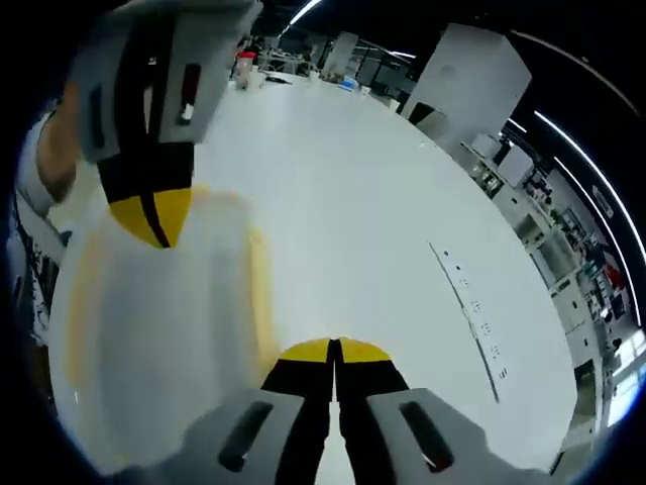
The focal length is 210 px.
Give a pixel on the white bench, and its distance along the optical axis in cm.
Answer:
(384, 202), 35.4 cm

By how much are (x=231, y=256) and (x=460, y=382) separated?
0.299 m

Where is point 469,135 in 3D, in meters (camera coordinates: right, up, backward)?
(1.844, 1.502, -2.174)

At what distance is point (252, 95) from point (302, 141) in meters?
0.424

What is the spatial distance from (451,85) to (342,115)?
8.754 feet

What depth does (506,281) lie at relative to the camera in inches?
14.12

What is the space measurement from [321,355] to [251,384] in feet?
0.311

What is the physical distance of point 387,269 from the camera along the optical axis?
0.258 m

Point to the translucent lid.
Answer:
[151, 324]

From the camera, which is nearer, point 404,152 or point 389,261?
point 389,261

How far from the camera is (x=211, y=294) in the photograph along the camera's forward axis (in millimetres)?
165

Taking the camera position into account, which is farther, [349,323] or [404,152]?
[404,152]

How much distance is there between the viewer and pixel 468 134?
7.109 feet

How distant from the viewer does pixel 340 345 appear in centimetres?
9.7

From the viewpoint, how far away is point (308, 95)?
0.764 meters

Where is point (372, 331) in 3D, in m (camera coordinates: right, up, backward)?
(0.038, -0.086, -0.198)

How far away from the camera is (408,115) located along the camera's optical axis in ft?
8.978

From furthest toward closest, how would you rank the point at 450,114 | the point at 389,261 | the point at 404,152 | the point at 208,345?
the point at 450,114, the point at 404,152, the point at 389,261, the point at 208,345

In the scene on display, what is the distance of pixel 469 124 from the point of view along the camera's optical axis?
2.072 m
